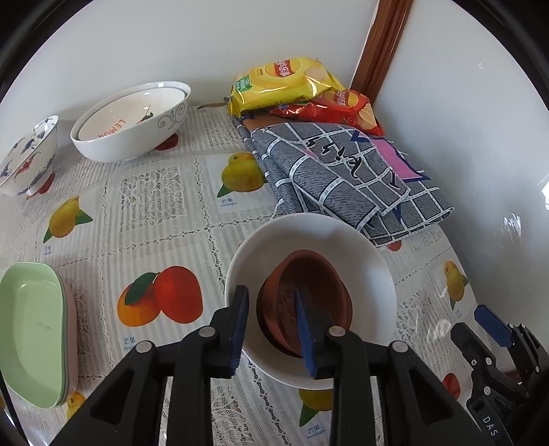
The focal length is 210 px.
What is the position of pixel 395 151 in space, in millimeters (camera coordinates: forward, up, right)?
(281, 143, 204)

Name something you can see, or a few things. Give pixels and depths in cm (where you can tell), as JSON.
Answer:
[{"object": "folded grey checked cloth", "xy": [347, 178]}, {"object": "blue-patterned bowl", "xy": [27, 158]}, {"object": "white bowl", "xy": [329, 237], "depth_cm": 16.2}]

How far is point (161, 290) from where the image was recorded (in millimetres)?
165

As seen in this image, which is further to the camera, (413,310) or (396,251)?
(396,251)

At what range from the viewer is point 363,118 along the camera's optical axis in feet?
0.963

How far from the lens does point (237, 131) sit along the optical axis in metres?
0.302

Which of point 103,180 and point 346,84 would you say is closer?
point 103,180

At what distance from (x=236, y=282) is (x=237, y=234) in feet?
0.288

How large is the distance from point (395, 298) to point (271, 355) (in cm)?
9.8

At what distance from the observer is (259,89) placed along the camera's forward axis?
267mm

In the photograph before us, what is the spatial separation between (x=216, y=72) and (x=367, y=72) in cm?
37.0

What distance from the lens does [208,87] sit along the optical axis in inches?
13.18

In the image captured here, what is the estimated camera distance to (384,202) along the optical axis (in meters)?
0.227

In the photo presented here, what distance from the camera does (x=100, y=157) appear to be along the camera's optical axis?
190 mm

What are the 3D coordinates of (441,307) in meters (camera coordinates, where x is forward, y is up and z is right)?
(0.200, -0.090, 0.225)

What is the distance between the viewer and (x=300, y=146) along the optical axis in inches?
9.24

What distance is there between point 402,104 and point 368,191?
1.191 ft

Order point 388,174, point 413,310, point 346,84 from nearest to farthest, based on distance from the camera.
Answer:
point 413,310
point 388,174
point 346,84
